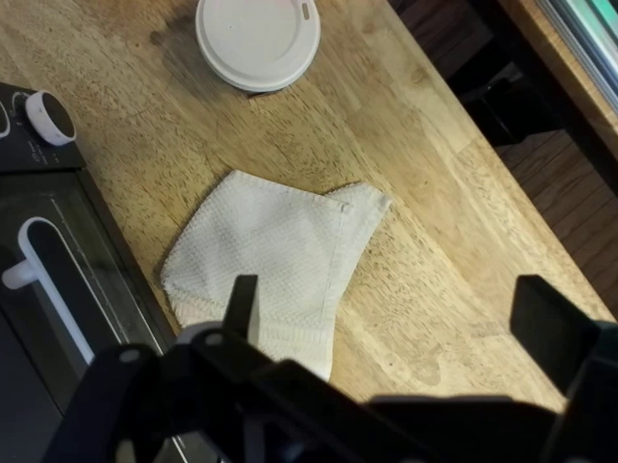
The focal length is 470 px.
Operator: Can you tell me whether the white cloth located at (275, 258) or the handle bar located at (55, 294) is closer to the camera?
A. the handle bar
B. the white cloth
Robot: A.
Operator: Measure the surface at (308, 100) to the white cloth located at (275, 258), straight line.
A. 33.1cm
B. 15.9cm
Robot: B.
Operator: Find the distance between the surface at (336, 263) and the camera.
A. 19.0cm
B. 12.0cm
C. 30.1cm
D. 47.6cm
Robot: D.
Operator: Is it the case that the surface at (65, 34) is closer to the camera than the surface at (515, 194)?
A. Yes
B. No
Robot: A.
Operator: Would you say the surface at (308, 100) or the surface at (602, 204) is farther from the camera?
A. the surface at (602, 204)
B. the surface at (308, 100)
Robot: A.
Operator: Judging from the image, how far is the handle bar located at (55, 294) from the surface at (515, 194)?
A. 25.6cm
B. 44.5cm
C. 8.5cm
D. 14.7cm
Robot: B.
Operator: Q: distance between the surface at (602, 204) and the surface at (139, 244)?
A. 132.8cm
B. 68.2cm
Robot: A.
